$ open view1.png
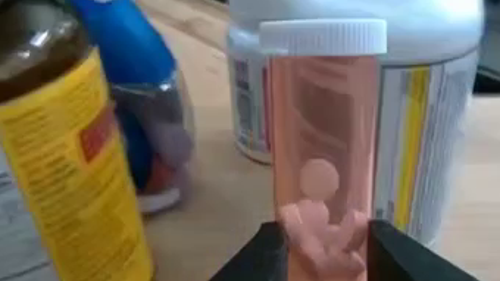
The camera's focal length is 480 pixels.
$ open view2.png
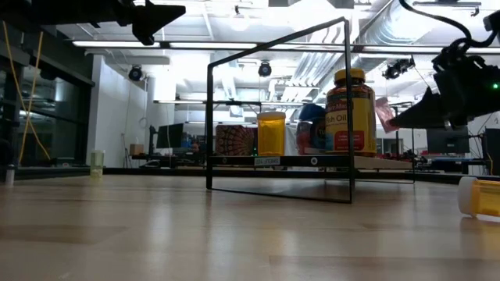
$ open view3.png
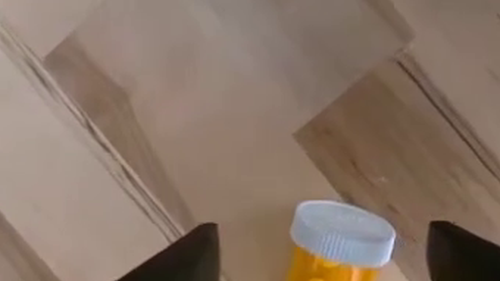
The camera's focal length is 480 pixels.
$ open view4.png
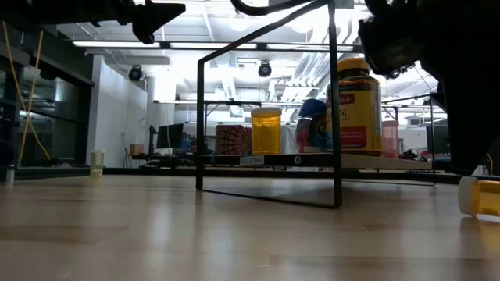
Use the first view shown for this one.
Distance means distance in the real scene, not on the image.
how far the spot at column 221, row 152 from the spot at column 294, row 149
15.7 cm.
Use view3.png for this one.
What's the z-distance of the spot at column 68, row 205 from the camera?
15.0 cm.
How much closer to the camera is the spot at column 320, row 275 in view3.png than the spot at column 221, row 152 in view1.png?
13.9 cm.
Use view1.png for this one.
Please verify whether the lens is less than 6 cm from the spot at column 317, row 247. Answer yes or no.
No.
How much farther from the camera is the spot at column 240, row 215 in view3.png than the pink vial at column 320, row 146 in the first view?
3.7 cm.
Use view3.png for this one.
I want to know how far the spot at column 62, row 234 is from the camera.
15.2 cm.
